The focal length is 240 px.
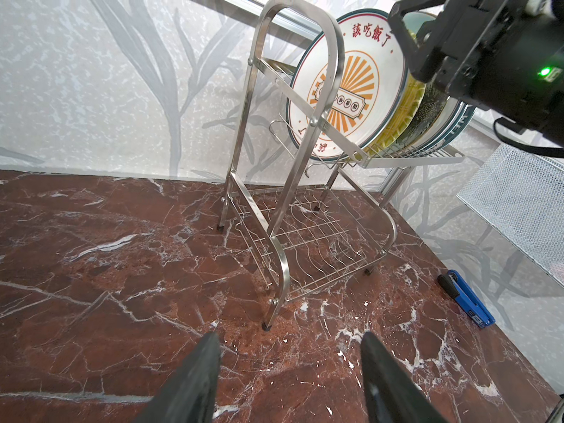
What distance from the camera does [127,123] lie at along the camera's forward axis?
0.529 m

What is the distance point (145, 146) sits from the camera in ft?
1.885

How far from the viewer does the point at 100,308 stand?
364 millimetres

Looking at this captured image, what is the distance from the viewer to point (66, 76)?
448 millimetres

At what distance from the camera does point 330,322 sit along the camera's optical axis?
1.544 ft

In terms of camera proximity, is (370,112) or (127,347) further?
(127,347)

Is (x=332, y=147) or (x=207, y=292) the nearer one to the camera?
(x=332, y=147)

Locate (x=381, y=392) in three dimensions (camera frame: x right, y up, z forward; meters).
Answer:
(0.031, -0.052, 0.071)

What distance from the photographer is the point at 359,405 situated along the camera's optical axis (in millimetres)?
381

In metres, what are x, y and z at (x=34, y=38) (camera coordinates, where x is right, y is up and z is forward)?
(-0.400, 0.263, 0.404)

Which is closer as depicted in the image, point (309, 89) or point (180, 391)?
point (180, 391)

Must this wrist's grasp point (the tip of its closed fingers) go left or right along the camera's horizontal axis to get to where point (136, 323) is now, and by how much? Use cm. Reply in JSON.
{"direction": "left", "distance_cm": 21.9}

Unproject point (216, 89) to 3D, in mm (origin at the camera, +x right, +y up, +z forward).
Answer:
(-147, 260, 547)

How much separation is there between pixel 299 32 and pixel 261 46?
23.0 cm

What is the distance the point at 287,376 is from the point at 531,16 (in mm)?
460

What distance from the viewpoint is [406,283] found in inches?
24.73

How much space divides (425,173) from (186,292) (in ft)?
2.876

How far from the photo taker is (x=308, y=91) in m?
0.359

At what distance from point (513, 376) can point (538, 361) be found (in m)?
0.140

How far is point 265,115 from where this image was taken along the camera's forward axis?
2.066 ft

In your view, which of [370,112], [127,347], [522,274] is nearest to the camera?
[370,112]

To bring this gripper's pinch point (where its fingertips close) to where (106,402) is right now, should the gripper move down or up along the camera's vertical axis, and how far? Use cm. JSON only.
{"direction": "down", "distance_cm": 16.5}

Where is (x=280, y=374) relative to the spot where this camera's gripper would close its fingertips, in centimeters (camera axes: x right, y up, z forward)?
(-0.6, -19.1, 28.4)

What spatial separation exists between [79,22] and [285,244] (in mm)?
533

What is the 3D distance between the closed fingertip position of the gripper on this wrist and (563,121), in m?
0.207

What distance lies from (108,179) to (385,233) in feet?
2.523

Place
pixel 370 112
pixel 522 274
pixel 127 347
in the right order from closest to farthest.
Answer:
pixel 370 112
pixel 127 347
pixel 522 274
